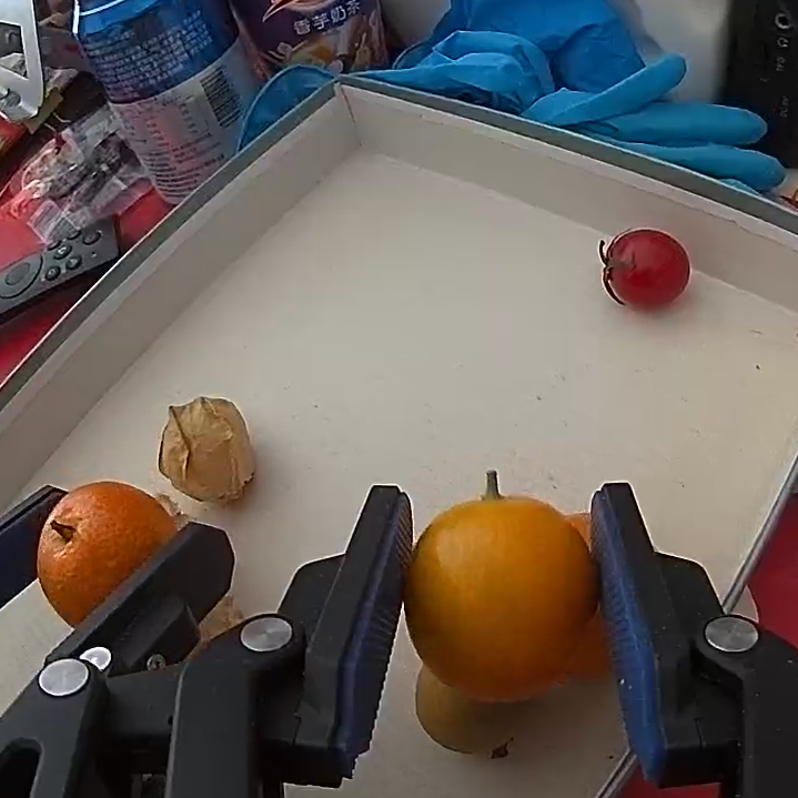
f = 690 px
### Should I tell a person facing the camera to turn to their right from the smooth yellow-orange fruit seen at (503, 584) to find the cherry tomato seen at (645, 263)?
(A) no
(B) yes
A

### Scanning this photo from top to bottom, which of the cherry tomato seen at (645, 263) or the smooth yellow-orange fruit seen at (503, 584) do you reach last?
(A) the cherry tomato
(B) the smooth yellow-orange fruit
B

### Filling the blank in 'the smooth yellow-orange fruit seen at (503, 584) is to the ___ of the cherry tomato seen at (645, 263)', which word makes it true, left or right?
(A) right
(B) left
B

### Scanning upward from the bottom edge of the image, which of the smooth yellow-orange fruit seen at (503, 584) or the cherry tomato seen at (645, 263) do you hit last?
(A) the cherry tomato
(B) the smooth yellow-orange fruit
A

